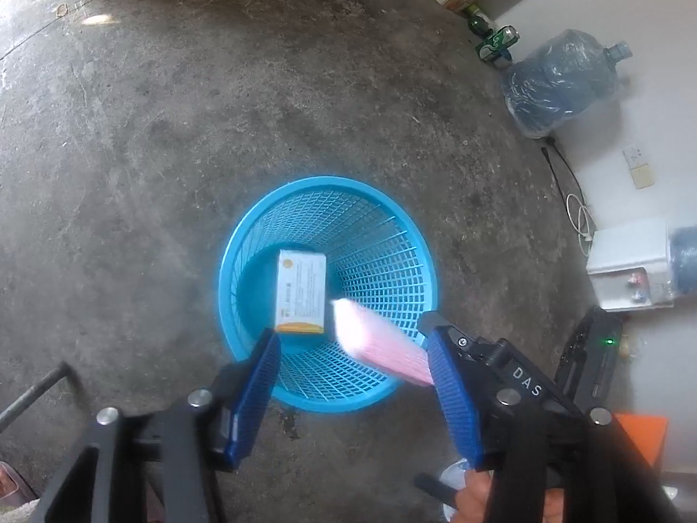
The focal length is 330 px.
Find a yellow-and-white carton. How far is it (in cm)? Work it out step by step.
Pixel: (302, 291)
Opposite edges: (276, 291), (326, 293)
Size in the image = √((326 - 276)² + (293 - 291)²) = 50 px
Real size ≈ 7.5 cm
Depth = focal length · real size / size in the image = 330 · 7.5 / 50 = 49.5 cm
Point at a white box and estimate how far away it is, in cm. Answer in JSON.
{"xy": [626, 260], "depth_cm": 91.3}
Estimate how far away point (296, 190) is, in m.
0.334
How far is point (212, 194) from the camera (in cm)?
49.3
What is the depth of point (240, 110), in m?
0.530
